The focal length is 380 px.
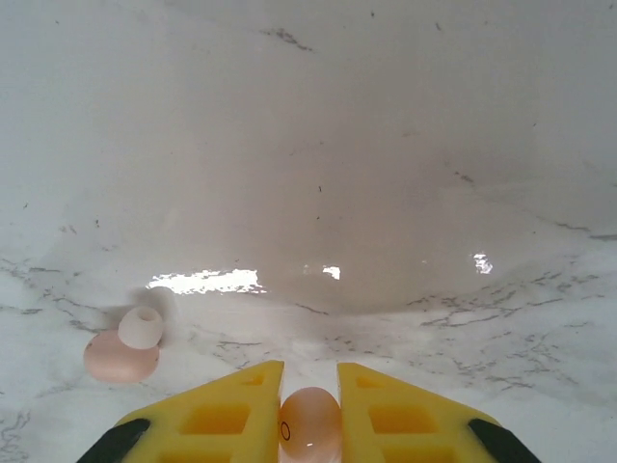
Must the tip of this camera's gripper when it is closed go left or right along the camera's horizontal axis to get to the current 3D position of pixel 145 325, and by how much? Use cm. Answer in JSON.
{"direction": "left", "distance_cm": 4.8}

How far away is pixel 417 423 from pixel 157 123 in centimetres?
8.8

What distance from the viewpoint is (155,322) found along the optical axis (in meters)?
0.11

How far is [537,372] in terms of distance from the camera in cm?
11.2

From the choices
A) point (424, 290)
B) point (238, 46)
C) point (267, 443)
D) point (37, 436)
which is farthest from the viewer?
point (37, 436)

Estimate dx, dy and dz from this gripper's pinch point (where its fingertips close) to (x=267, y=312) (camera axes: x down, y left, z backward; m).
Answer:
(-0.012, 0.014, -0.018)

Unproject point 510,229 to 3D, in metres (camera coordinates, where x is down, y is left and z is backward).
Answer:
(-0.001, -0.050, -0.094)

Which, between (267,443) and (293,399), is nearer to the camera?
(267,443)

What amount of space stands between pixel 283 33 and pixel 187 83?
0.082 feet

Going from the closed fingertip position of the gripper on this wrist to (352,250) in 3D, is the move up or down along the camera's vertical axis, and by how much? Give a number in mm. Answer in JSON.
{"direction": "up", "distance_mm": 31}

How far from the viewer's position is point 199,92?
88 millimetres

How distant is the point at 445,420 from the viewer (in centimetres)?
6.3

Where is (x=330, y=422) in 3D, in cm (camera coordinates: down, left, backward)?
(4.4, -0.5, -8.6)

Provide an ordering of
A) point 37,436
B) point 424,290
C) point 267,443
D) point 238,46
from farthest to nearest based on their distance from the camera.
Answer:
1. point 37,436
2. point 424,290
3. point 238,46
4. point 267,443

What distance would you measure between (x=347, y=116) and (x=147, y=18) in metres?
0.05

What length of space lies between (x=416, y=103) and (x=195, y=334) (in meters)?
0.09

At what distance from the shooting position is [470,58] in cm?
7.9

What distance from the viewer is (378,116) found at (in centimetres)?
8.6

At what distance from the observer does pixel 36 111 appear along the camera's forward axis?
93 millimetres

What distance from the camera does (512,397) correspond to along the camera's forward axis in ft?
0.38

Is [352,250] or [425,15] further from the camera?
[352,250]

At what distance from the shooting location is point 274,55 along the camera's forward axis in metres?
0.08

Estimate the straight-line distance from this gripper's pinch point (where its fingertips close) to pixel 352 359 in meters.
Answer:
0.03

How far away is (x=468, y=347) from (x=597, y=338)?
0.04 metres

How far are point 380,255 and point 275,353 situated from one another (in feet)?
0.15

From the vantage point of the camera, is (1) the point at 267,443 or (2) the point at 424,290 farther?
(2) the point at 424,290

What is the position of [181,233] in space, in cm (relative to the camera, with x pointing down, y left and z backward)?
(0.1, 3.5, -10.3)
